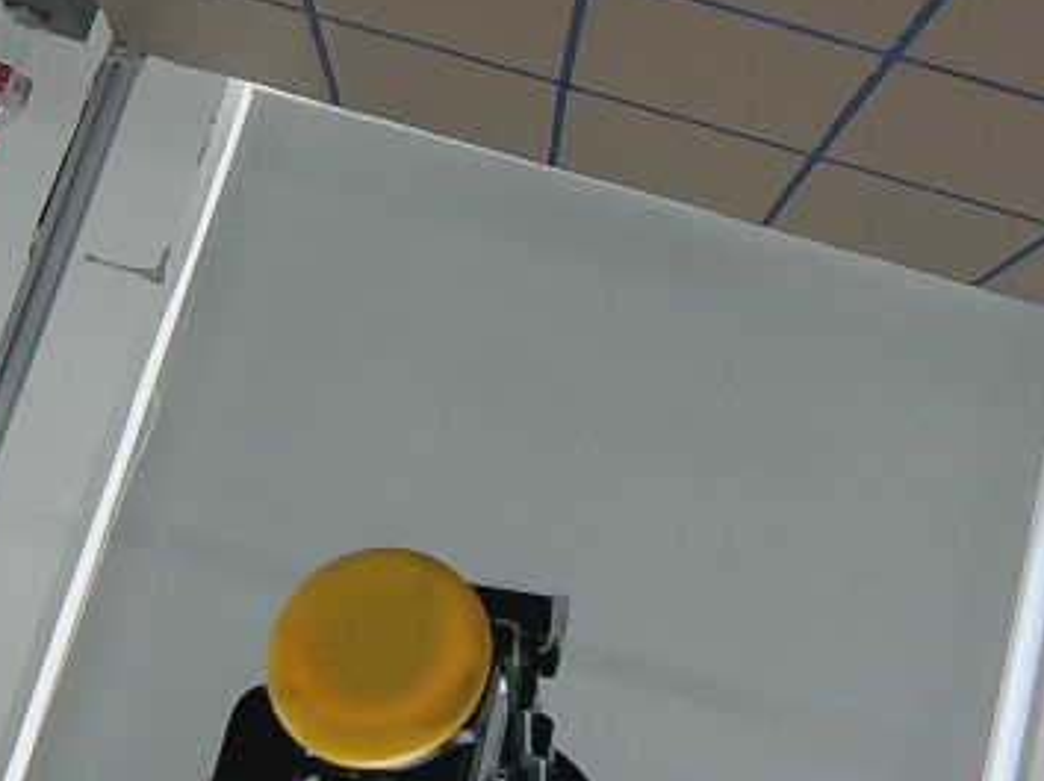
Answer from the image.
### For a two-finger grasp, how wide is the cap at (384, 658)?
Roughly 5.3 cm.

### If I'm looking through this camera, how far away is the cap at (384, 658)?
It's about 31.5 cm away.

